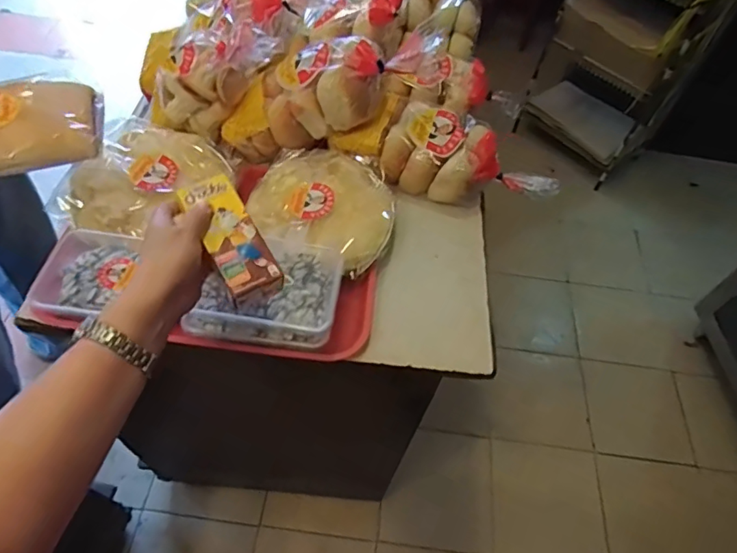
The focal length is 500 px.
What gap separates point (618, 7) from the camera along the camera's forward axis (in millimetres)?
1674

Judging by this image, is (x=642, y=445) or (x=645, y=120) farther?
(x=645, y=120)

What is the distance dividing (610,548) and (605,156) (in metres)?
1.448

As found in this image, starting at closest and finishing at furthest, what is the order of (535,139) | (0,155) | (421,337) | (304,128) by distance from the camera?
(0,155) < (421,337) < (304,128) < (535,139)

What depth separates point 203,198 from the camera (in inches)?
20.12

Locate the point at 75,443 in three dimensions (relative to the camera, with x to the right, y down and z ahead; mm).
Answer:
(-219, 125, 374)

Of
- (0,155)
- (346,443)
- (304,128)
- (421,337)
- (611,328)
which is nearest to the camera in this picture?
(0,155)

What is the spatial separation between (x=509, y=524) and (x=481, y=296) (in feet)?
2.969

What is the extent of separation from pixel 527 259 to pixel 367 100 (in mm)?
1323

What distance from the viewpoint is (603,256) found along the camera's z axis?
1919 mm

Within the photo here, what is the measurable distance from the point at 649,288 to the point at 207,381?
1.546m

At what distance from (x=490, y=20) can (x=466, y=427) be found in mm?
2093

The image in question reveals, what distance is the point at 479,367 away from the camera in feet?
2.049

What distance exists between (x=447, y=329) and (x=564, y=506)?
3.124 ft

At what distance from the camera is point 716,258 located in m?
1.819

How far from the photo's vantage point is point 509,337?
166.3 centimetres

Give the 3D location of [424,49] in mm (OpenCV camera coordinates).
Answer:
(75, -303, 668)

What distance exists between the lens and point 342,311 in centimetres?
64.9

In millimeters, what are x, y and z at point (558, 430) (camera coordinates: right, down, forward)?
(582, 471, 1531)

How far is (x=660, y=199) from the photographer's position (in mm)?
2049

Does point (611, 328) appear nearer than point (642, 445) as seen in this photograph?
No

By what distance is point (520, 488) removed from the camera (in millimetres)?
1359
